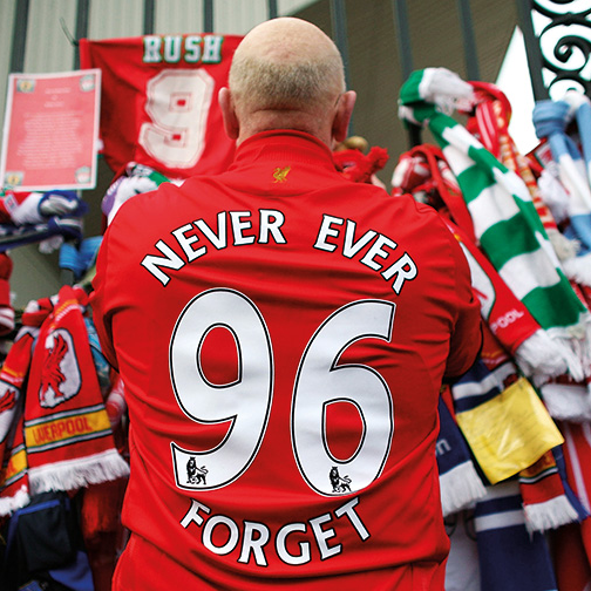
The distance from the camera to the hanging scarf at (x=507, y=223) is 1.75 m.
